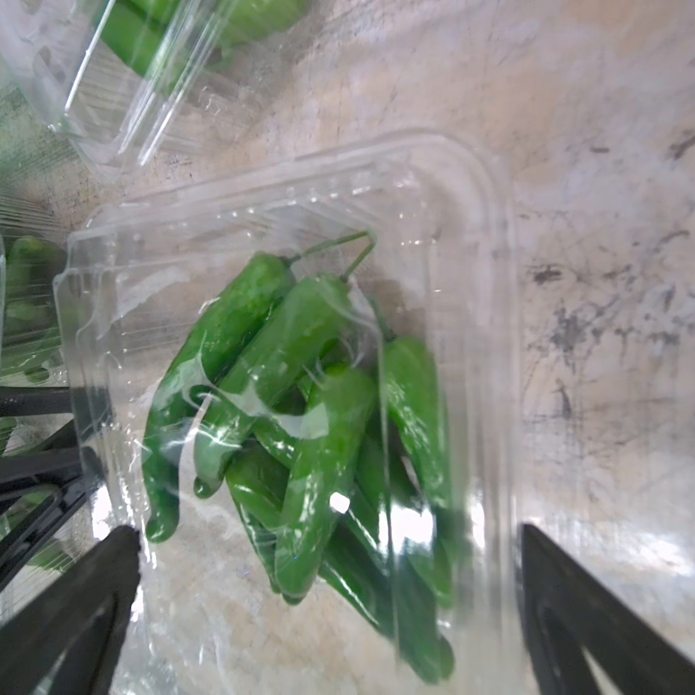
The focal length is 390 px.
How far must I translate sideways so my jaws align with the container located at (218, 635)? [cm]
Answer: 6.1 centimetres to the left
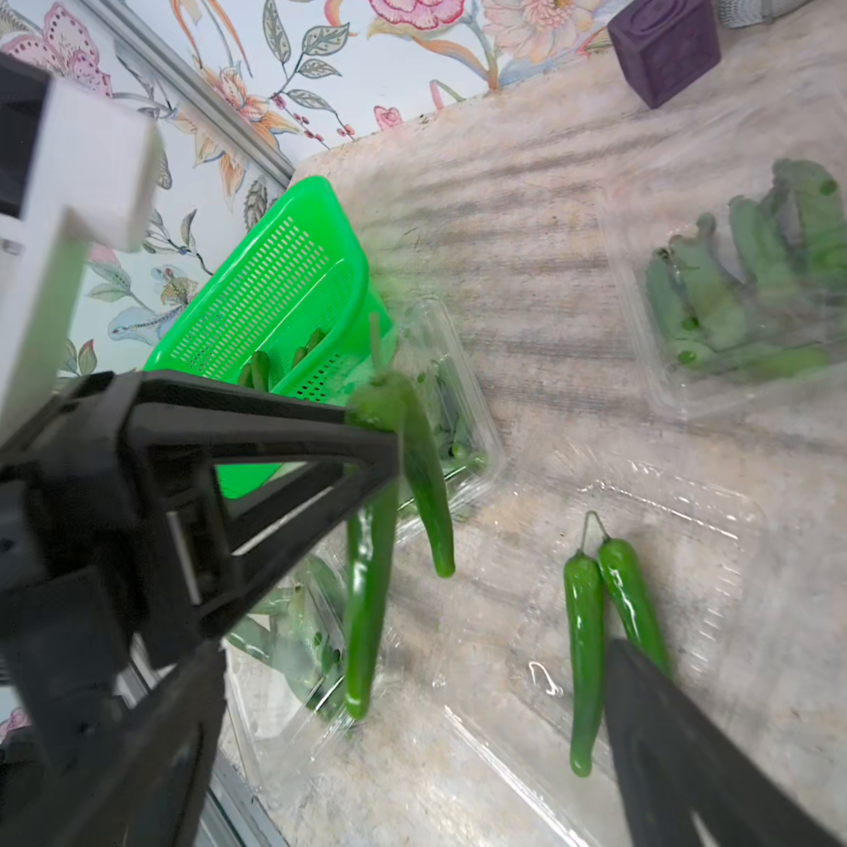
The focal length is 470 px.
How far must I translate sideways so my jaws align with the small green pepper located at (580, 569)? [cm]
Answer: 9.4 centimetres to the right
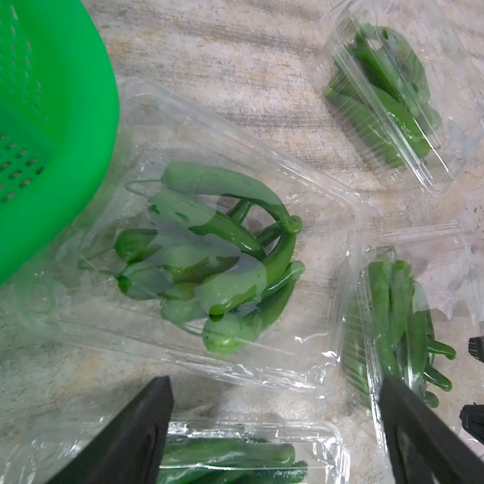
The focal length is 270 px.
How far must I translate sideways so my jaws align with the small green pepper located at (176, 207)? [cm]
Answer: 6.2 centimetres to the left
